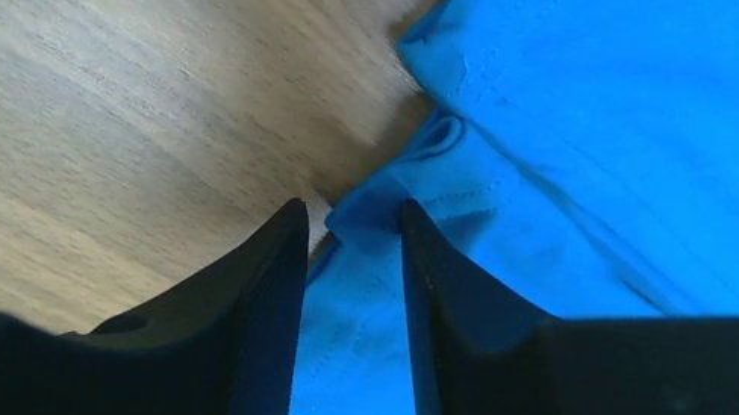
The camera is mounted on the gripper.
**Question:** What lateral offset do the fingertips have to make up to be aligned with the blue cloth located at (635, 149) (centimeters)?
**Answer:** right 7.5 centimeters

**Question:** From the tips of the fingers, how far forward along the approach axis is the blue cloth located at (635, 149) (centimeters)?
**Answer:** 1.5 centimeters

